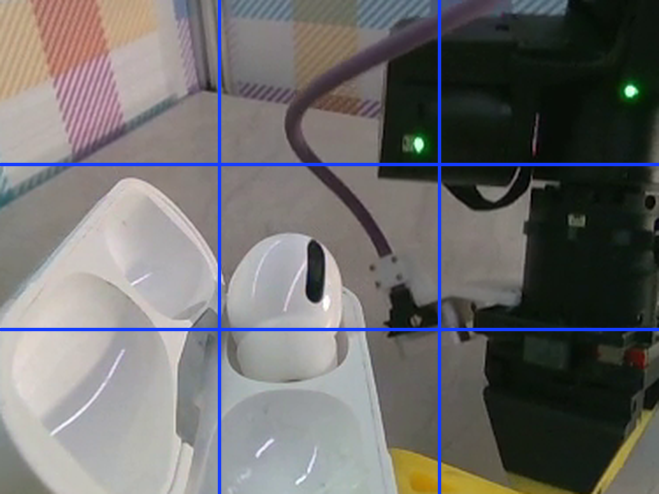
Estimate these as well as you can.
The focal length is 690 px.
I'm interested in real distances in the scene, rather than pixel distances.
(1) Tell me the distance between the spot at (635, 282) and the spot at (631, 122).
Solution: 6.5 cm
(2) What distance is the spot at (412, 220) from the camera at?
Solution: 58.3 cm
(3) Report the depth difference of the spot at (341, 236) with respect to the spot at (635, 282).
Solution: 27.8 cm
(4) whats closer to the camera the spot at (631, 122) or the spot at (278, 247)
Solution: the spot at (278, 247)
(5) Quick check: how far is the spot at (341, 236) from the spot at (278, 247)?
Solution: 47.8 cm
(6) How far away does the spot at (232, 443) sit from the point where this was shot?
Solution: 6.8 cm
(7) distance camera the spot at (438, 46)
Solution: 27.6 cm
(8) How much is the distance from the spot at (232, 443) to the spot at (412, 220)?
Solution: 52.3 cm
